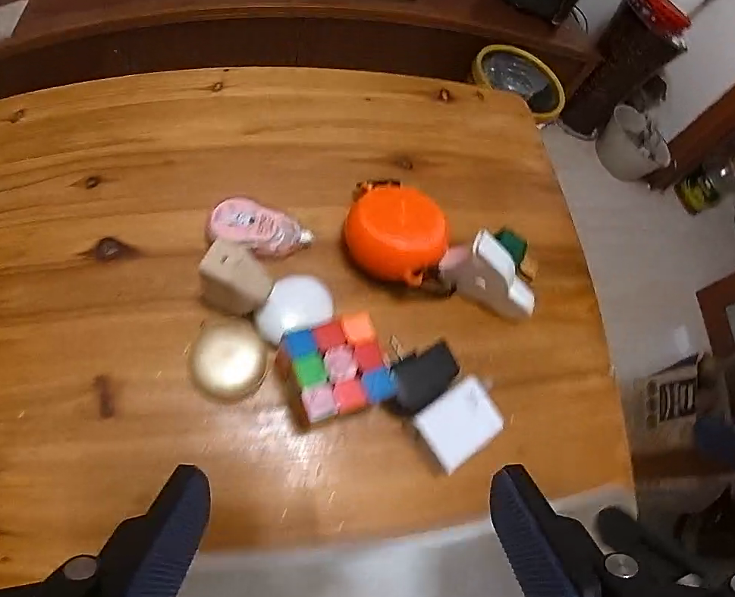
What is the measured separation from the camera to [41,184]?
1.028 ft

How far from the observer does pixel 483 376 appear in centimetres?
34.9

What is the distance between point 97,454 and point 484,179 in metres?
0.396

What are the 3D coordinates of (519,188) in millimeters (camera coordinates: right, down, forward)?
(148, -110, 432)

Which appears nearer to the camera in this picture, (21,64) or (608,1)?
(21,64)

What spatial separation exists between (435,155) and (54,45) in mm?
955

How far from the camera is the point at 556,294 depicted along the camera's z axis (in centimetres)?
39.7

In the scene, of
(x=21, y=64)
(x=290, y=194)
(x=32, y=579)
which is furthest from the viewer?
(x=21, y=64)

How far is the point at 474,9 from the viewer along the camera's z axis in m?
1.045

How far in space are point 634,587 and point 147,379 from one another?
0.979ft

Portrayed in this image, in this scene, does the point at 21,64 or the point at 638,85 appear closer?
the point at 21,64

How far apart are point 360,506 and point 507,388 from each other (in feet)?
0.484

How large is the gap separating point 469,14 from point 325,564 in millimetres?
1227

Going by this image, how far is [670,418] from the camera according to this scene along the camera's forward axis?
39.49 inches

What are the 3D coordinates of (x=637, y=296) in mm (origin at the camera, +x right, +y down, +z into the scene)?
(855, -28, 1303)

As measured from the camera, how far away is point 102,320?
29.1 cm

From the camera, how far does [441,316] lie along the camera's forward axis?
14.09 inches

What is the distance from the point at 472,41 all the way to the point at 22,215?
1.134m

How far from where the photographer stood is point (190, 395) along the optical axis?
0.289 m

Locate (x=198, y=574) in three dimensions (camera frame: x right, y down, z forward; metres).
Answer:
(-0.108, 0.174, 0.245)

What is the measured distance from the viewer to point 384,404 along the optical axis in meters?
0.321

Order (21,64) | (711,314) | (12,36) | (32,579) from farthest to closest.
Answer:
1. (711,314)
2. (21,64)
3. (12,36)
4. (32,579)

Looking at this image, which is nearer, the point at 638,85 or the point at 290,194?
the point at 290,194
